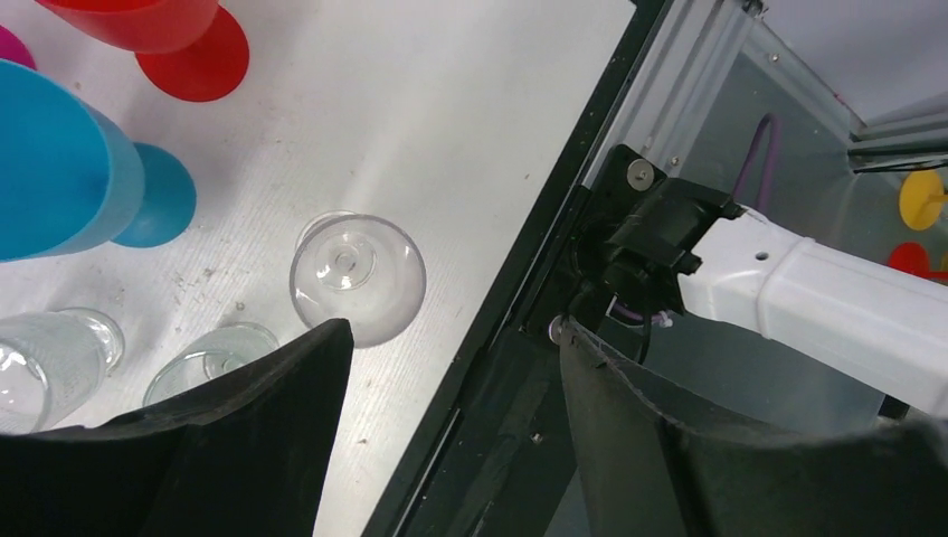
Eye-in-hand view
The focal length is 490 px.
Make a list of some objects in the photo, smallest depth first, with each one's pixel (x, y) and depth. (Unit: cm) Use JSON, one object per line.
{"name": "blue plastic goblet", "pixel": [72, 180], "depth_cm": 24.3}
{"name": "clear drinking glass", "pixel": [51, 364], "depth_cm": 25.2}
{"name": "clear drinking glass", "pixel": [223, 350], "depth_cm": 27.4}
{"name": "red plastic goblet", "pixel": [196, 50], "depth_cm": 33.9}
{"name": "yellow plastic object", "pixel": [922, 197], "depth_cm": 58.1}

